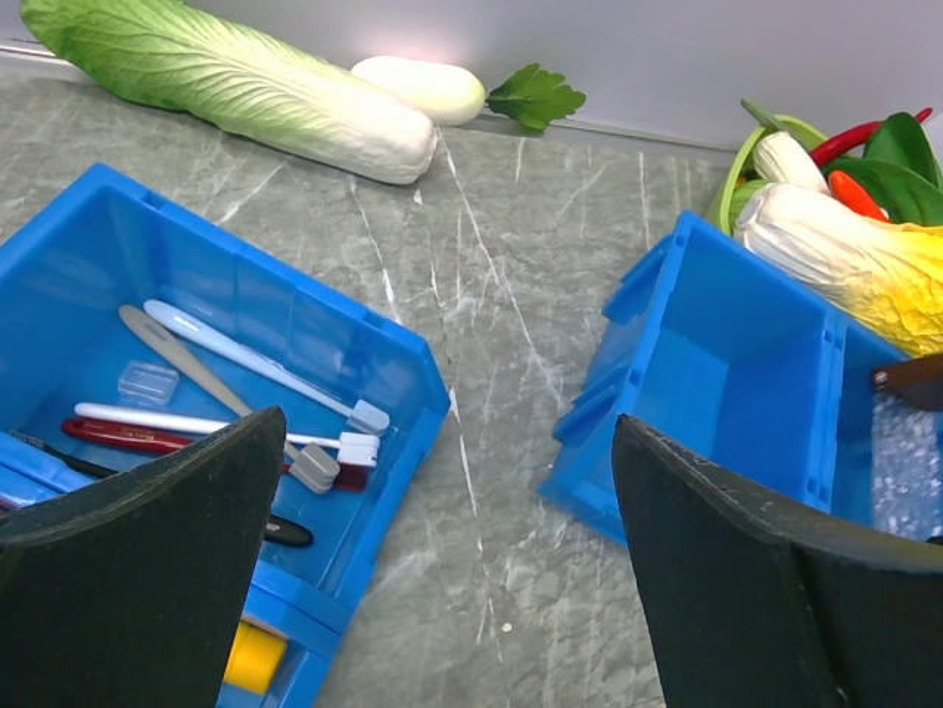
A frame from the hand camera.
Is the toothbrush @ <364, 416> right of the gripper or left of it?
left
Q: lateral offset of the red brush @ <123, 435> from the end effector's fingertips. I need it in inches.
left: 8.1 in
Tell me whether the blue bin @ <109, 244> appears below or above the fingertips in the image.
above
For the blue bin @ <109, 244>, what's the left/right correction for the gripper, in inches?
left: 8.2 in
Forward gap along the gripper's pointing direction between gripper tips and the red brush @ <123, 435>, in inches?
3.9 in
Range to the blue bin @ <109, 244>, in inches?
13.2 in
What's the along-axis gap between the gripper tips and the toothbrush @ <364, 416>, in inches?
5.4 in
